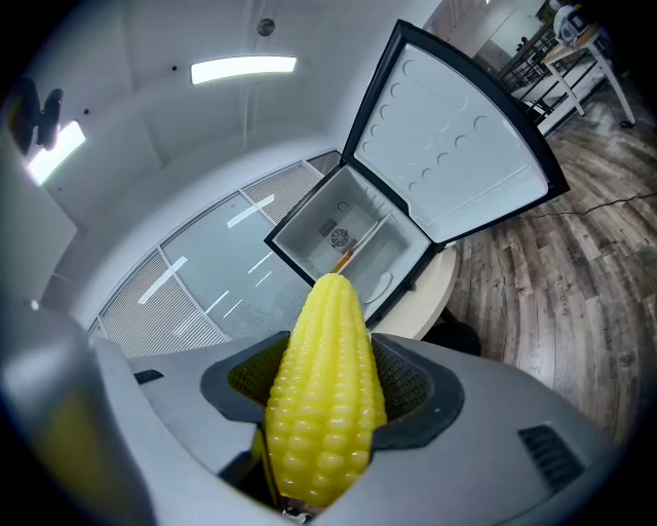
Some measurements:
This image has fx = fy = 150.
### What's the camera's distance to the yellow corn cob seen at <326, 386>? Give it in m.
0.057 metres

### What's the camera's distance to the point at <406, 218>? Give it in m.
0.491 metres

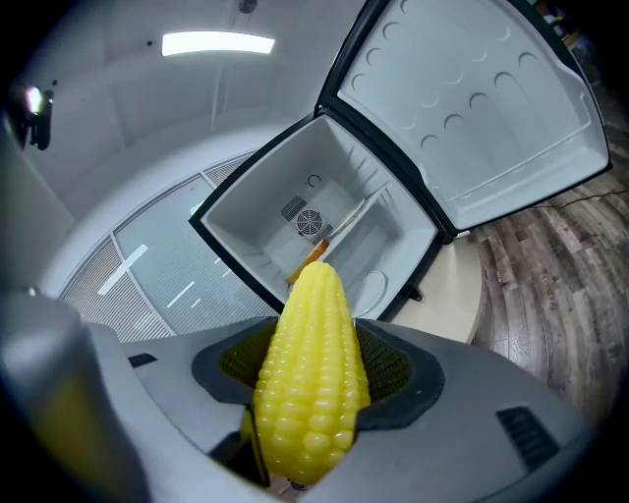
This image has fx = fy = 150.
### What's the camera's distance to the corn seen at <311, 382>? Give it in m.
0.053 metres

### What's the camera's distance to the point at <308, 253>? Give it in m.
0.479 metres

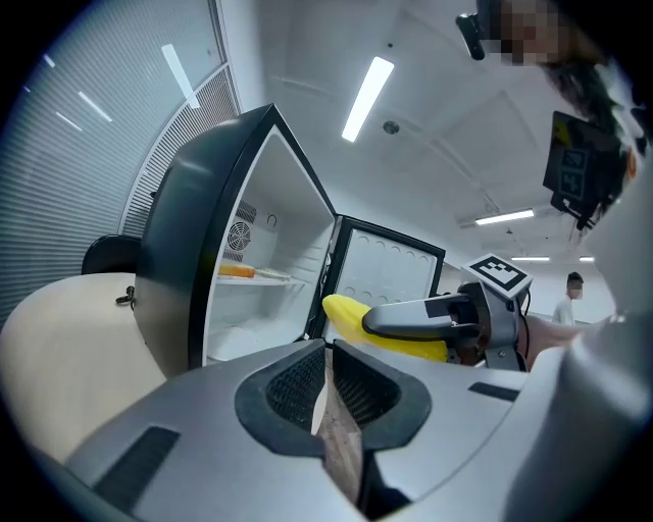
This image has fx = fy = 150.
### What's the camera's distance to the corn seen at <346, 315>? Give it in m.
0.164 metres

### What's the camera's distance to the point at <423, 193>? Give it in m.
3.103 metres

